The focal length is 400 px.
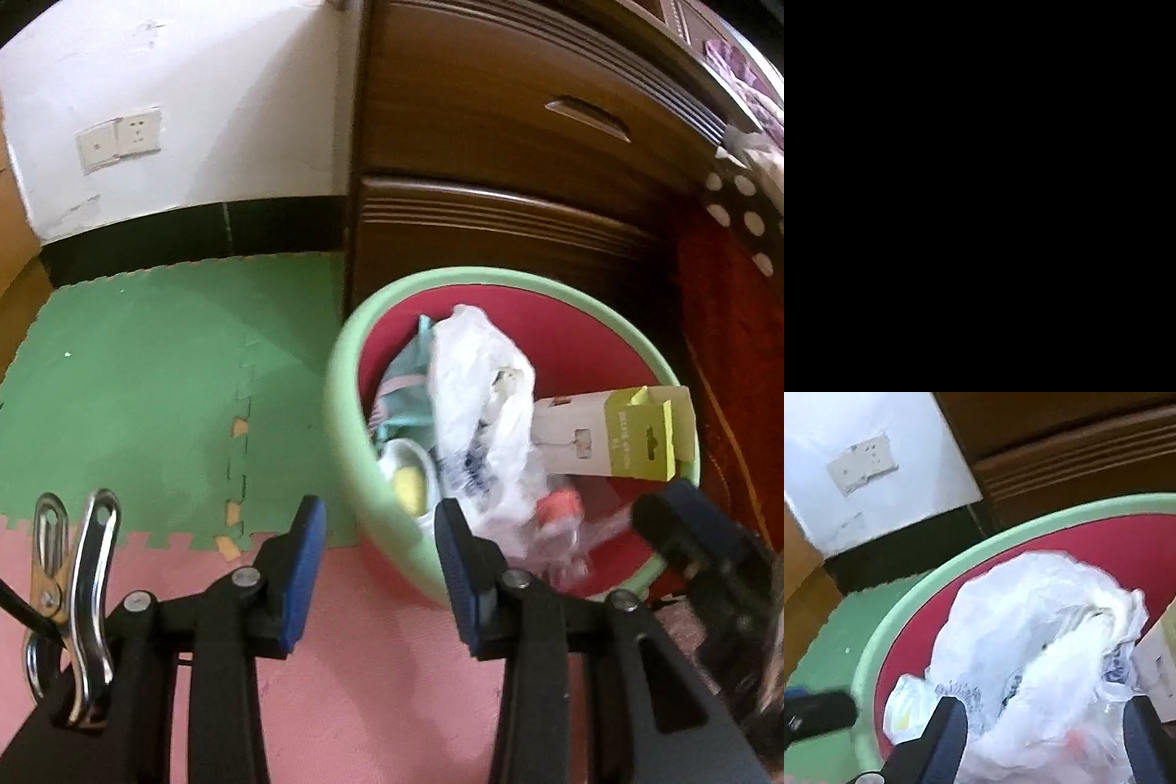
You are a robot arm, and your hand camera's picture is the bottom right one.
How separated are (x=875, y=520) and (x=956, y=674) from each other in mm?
770

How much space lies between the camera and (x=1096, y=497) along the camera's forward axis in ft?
1.149

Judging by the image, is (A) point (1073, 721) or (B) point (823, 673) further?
(B) point (823, 673)

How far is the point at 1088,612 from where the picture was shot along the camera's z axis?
242mm

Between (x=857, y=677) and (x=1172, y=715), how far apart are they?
6.94 inches

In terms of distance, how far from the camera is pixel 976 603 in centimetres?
23.9

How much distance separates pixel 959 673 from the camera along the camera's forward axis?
0.686 ft

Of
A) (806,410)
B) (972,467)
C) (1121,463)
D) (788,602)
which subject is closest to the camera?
(1121,463)

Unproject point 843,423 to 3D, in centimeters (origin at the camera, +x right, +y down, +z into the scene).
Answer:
(-30.4, -35.0, 77.5)

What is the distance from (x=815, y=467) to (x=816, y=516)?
0.139m

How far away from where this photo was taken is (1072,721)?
20.0cm

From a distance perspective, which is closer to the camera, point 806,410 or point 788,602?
point 806,410

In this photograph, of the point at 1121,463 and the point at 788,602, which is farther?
the point at 788,602

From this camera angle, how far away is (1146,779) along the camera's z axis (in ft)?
0.278

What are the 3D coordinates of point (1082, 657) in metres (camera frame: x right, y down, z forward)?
(0.057, 0.039, 0.218)

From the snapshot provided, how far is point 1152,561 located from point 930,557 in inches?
28.08

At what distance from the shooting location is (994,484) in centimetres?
37.3

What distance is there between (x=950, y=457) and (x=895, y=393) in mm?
175

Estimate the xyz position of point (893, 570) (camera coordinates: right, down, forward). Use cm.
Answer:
(-22.0, -4.4, 99.1)

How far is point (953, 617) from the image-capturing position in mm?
232

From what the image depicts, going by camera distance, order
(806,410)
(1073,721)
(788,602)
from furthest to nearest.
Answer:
(788,602), (806,410), (1073,721)

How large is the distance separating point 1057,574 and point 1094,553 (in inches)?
2.00

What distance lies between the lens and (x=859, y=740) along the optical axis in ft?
0.601
